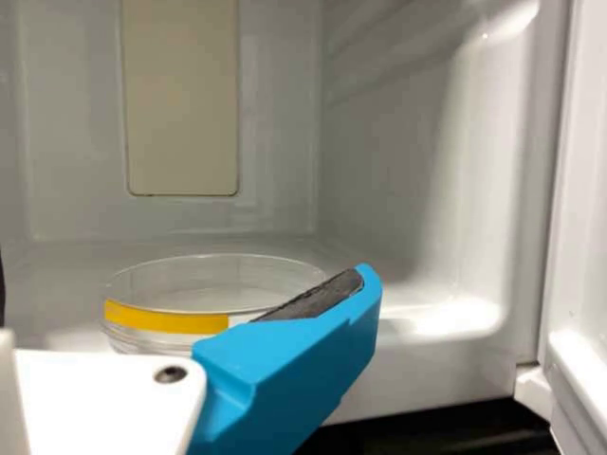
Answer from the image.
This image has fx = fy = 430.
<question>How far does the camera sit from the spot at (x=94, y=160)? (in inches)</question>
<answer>13.5</answer>
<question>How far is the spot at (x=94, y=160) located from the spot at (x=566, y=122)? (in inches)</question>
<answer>12.7</answer>
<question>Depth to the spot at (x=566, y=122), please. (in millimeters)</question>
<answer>153</answer>
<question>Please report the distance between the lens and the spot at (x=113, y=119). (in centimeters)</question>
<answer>34.0</answer>
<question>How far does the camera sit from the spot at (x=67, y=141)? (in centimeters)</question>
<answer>33.6</answer>
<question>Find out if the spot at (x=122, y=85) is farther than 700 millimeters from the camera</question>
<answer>No</answer>
